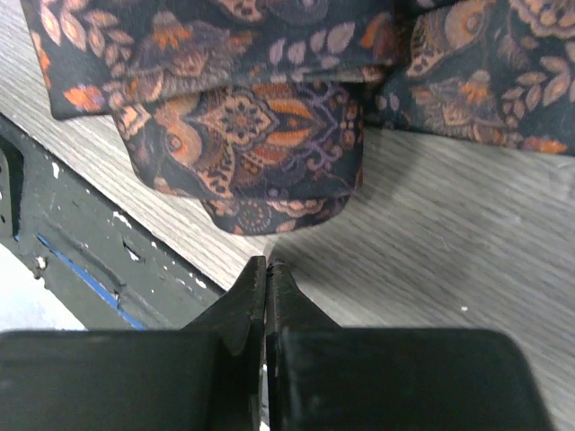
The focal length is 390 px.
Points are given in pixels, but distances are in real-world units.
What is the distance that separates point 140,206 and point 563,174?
163mm

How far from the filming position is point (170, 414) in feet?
0.096

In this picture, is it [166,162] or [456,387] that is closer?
[456,387]

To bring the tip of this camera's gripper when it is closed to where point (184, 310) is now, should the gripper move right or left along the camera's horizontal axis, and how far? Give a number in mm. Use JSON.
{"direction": "left", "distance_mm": 42}

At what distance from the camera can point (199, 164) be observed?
91 mm

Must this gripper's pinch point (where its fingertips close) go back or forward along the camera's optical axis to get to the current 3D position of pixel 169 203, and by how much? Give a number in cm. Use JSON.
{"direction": "forward", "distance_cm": 2.3}

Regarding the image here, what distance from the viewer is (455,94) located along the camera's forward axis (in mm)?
99

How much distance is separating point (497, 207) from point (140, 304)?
0.587 ft

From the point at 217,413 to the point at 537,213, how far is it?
0.305 ft

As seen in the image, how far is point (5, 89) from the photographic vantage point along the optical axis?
0.217m

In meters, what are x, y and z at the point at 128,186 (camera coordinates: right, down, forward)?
(-0.077, -0.014, 0.184)

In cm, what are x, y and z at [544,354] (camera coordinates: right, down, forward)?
(7.1, 3.8, 10.9)

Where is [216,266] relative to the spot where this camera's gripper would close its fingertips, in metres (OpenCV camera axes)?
(-0.022, 0.002, 0.019)

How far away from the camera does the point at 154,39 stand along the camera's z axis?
7.1 cm

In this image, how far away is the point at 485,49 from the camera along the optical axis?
0.304 ft

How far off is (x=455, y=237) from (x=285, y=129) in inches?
2.32

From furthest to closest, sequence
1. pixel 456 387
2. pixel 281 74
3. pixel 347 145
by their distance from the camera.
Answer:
pixel 347 145
pixel 281 74
pixel 456 387

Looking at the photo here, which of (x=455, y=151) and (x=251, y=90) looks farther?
(x=455, y=151)

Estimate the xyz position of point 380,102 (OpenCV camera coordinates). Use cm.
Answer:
(2.5, -3.1, 10.8)

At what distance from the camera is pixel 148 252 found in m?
0.191

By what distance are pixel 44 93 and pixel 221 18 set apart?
0.172 meters

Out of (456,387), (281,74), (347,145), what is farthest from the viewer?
(347,145)

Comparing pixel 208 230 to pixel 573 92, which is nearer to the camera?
pixel 573 92

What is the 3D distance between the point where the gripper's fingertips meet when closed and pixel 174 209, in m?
0.052

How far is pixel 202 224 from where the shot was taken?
6.50 inches

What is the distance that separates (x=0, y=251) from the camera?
28.8 cm

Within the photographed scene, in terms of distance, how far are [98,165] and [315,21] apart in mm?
155
